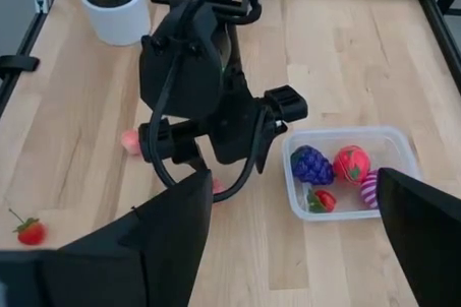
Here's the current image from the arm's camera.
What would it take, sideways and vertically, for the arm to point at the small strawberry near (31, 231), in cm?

Shift 28 cm to the left and 19 cm down.

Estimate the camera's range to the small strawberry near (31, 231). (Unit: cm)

Somewhere near 38 cm.

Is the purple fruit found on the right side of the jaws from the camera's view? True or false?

True.

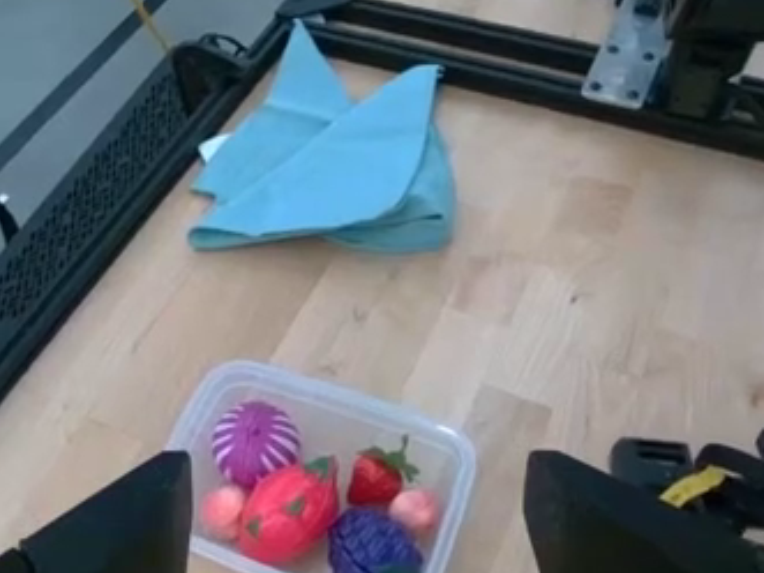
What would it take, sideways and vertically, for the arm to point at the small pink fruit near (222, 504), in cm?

Shift 6 cm to the left and 18 cm down.

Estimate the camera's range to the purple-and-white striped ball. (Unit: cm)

Somewhere near 45 cm.

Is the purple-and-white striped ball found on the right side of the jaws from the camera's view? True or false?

False.

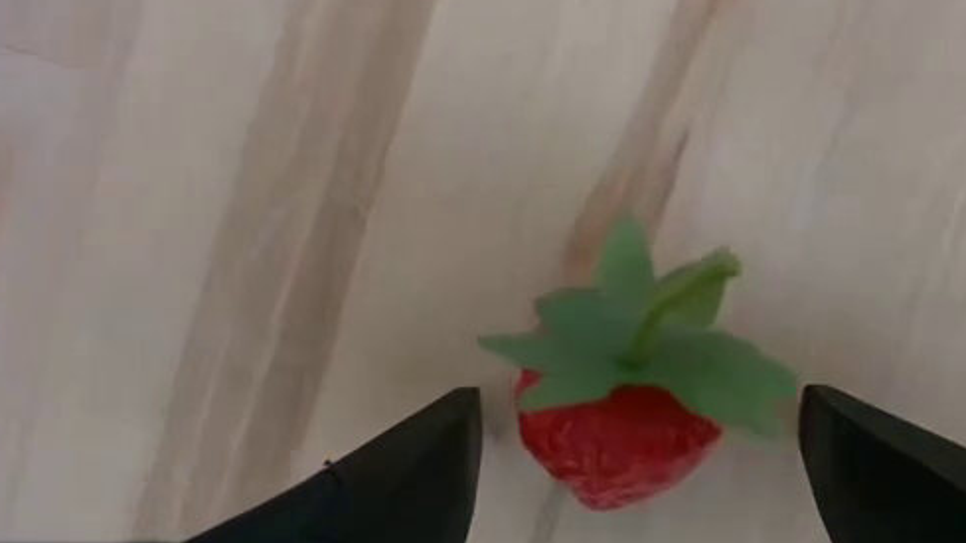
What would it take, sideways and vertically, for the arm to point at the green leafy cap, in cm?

Shift 0 cm to the left and 2 cm up.

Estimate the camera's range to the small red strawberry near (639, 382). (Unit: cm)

Somewhere near 8 cm.

